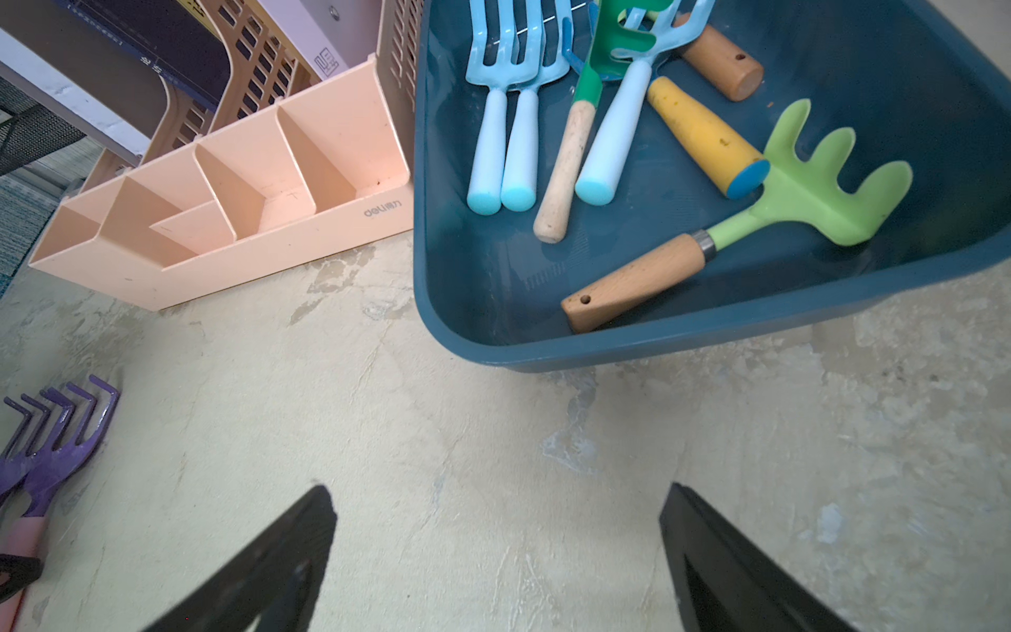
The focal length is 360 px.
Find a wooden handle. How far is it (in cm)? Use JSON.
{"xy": [672, 262], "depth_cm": 19.6}
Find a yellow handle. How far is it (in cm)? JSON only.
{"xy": [724, 154], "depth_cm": 20.6}
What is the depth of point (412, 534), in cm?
20.5
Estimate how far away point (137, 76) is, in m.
0.329
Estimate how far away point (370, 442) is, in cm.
23.7
